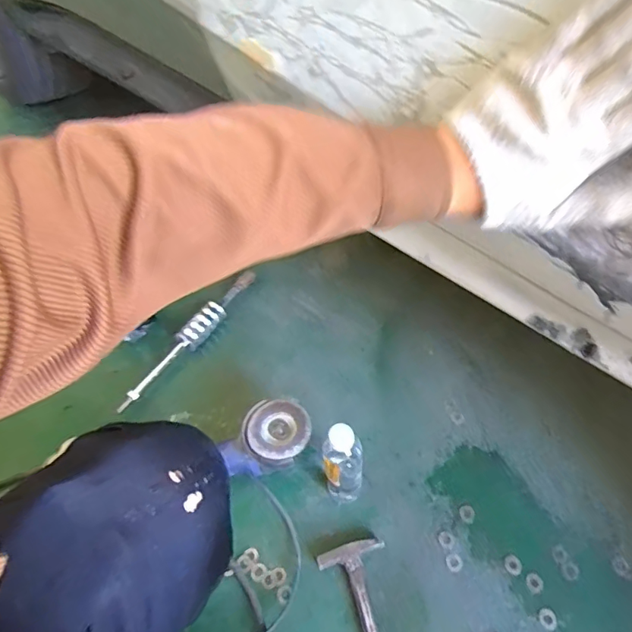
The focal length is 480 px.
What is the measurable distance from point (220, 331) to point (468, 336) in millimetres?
497

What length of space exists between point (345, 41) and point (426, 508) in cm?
65.9

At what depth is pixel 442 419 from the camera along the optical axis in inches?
33.45

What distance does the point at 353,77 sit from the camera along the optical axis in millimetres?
431

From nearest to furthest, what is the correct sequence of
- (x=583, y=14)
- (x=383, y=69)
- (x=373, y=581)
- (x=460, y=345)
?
(x=583, y=14) < (x=383, y=69) < (x=373, y=581) < (x=460, y=345)

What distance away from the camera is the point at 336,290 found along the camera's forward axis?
101.1cm

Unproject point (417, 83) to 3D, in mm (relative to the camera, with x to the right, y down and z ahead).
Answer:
(84, -192, 387)

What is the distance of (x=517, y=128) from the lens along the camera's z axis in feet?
0.998

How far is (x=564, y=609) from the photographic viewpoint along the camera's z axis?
668mm

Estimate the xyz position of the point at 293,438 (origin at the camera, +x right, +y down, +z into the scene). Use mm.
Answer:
(-33, 184, 741)

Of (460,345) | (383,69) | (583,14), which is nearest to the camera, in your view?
(583,14)

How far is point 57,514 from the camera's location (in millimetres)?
371

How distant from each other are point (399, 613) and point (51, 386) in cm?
59.6

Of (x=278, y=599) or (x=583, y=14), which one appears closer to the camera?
(x=583, y=14)

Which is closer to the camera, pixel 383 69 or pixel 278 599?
pixel 383 69

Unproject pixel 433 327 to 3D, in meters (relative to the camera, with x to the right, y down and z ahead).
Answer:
(0.234, 0.022, 0.946)

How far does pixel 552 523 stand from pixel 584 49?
69.2 centimetres

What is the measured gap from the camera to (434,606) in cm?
67.7

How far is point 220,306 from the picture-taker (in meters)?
0.998

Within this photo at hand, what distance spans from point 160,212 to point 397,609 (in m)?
0.642

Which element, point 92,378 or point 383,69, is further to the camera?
point 92,378

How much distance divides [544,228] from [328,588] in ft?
1.967

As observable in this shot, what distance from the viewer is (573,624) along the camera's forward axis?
655mm
